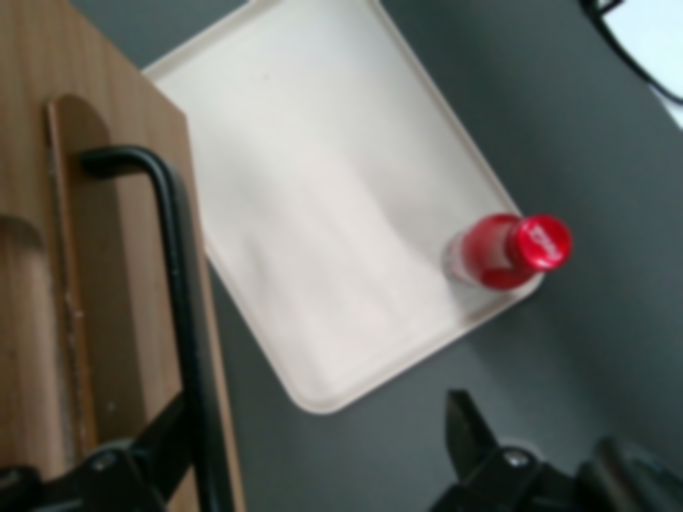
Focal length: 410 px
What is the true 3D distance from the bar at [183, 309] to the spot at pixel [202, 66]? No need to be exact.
371 millimeters

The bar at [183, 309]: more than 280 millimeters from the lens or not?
no

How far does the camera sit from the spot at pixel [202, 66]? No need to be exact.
415 millimeters

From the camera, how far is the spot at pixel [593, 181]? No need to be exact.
383 millimeters

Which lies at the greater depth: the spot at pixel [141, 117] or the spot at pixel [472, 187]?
the spot at pixel [472, 187]

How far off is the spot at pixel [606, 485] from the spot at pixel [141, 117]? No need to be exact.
224 millimeters

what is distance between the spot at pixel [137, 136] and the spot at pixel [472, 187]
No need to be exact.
297 millimeters

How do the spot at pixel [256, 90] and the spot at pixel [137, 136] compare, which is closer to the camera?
the spot at pixel [137, 136]

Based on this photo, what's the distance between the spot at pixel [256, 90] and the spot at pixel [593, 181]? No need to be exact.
338 millimeters

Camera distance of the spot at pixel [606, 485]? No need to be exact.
85 millimeters

